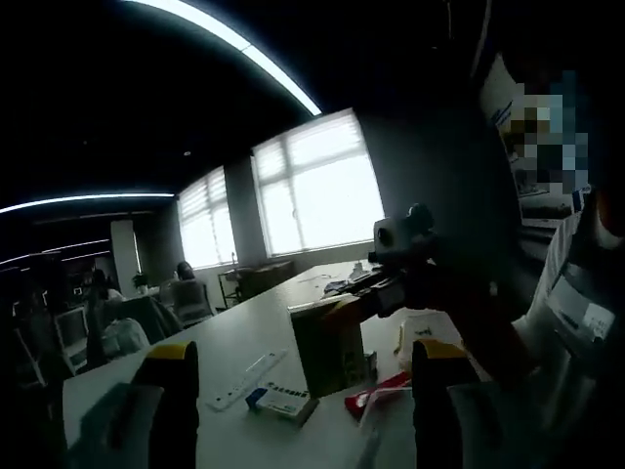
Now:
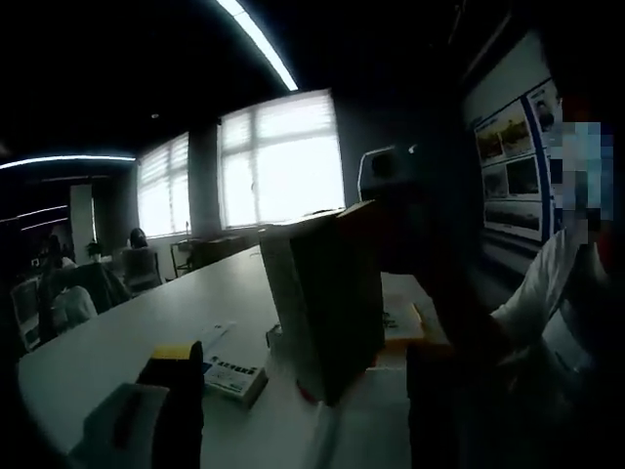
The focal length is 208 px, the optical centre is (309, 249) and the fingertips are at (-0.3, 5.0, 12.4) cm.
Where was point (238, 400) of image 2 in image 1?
[292, 419]
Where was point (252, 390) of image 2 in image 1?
[304, 410]
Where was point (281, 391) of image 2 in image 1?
[330, 411]
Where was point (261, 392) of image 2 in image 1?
[312, 412]
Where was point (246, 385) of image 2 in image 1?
[299, 406]
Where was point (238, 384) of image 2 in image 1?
[292, 406]
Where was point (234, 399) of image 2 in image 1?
[288, 418]
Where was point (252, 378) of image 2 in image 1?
[305, 400]
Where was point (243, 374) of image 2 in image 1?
[297, 397]
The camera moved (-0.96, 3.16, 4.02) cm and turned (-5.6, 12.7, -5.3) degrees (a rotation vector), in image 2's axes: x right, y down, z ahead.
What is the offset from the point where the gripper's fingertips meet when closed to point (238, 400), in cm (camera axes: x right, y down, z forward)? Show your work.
Same point in image 1: (292, 419)
Lens distortion: too large to triangulate
Estimated depth ≈ 24.8 cm
Right of the camera ≈ -11.0 cm
Down from the camera ≈ 23.6 cm
From the fingertips = (right, down, depth) - fingertips = (-11.0, 23.6, 24.8) - (-0.3, 5.0, 12.4) = (-10.7, 18.6, 12.4) cm
Between the fingers? no
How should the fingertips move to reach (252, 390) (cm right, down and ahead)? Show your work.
Same point in image 1: (304, 410)
Lens distortion: too large to triangulate
Estimated depth ≈ 27.1 cm
Right of the camera ≈ -9.2 cm
Down from the camera ≈ 22.8 cm
From the fingertips = (right, down, depth) - fingertips = (-9.2, 22.8, 27.1) - (-0.3, 5.0, 12.4) = (-8.9, 17.8, 14.7) cm
Between the fingers? no
